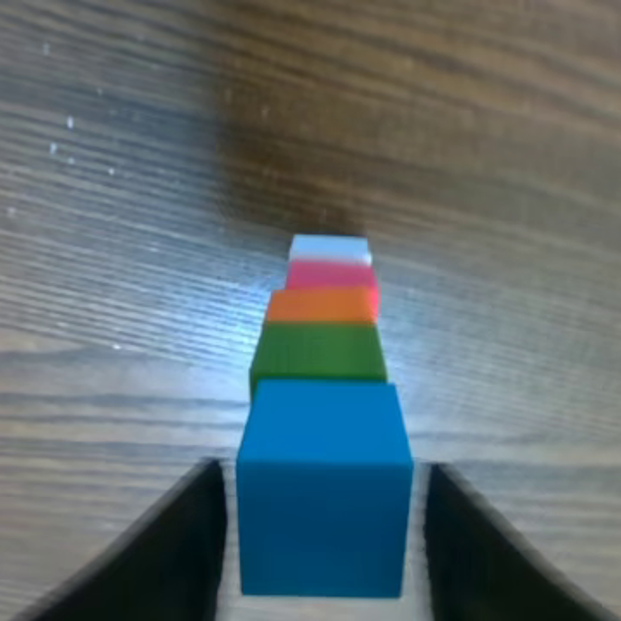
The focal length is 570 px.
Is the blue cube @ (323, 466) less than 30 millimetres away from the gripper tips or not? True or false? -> True
